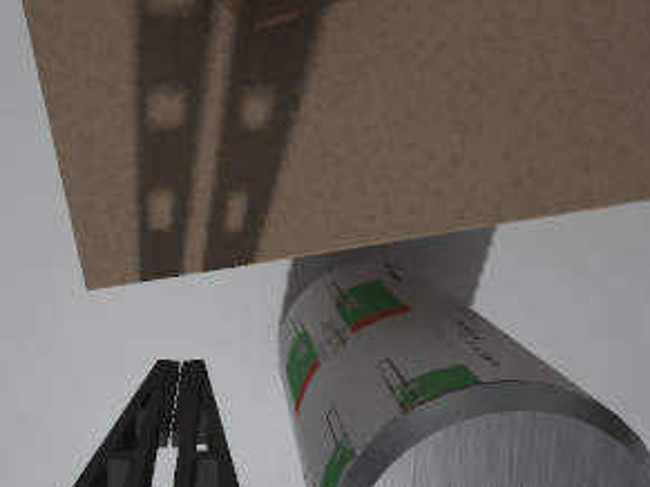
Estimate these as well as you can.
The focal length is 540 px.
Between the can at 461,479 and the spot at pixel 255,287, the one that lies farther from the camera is the spot at pixel 255,287.
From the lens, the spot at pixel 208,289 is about 21.0 cm away.
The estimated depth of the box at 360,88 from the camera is 11.7 cm.
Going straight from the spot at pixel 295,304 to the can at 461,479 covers 10.3 cm.
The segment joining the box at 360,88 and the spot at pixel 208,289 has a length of 11.9 cm.
